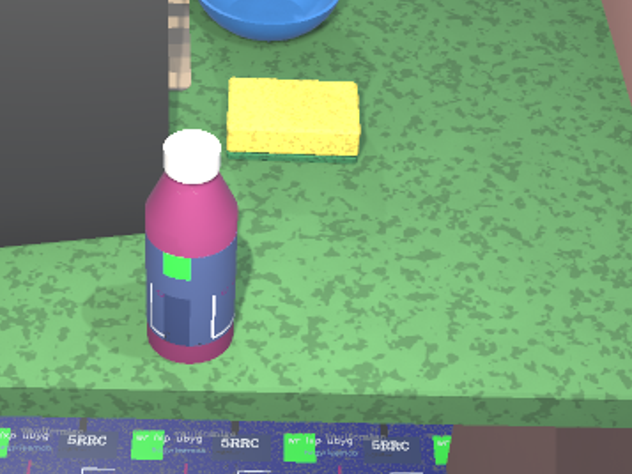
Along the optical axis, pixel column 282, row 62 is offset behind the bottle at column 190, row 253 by 28.4 cm.
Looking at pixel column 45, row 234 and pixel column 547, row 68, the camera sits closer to pixel column 45, row 234.
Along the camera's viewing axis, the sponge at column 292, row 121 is 103.0 cm out.
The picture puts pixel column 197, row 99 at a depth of 108.7 cm.
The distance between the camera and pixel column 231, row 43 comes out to 114.0 cm.
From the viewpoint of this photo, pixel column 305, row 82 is 106.3 cm away.
